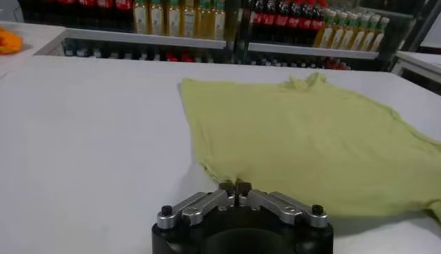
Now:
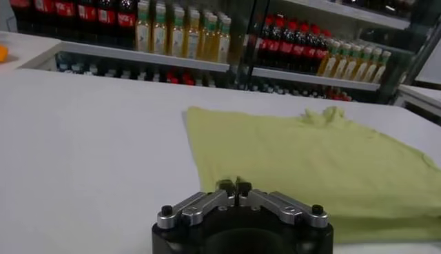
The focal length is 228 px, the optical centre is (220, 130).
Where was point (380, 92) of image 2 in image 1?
[381, 61]
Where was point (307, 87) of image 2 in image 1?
[305, 59]
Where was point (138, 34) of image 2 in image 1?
[136, 16]
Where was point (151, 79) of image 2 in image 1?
[152, 59]
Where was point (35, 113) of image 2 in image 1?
[55, 92]
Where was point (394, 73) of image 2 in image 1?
[393, 40]
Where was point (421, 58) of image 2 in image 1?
[426, 22]
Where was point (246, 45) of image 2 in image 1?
[240, 21]
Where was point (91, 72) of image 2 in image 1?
[95, 56]
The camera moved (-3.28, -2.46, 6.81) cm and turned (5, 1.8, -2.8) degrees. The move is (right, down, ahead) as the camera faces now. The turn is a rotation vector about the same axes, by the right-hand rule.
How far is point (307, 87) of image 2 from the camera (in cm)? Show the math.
In image 1: (305, 59)
Lens distortion: small
Without the rotation = (305, 59) rotated by (-5, -1.8, 2.8) degrees = (298, 85)
Shift in x = 298 - 307 = -9 px, too small to triangulate
Estimated depth ≈ 147.4 cm
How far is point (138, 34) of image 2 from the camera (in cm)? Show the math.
In image 1: (136, 16)
Lens distortion: small
Without the rotation = (136, 16) rotated by (-5, -1.8, 2.8) degrees = (136, 35)
Shift in x = 136 - 138 = -2 px, too small to triangulate
Estimated depth ≈ 94.5 cm
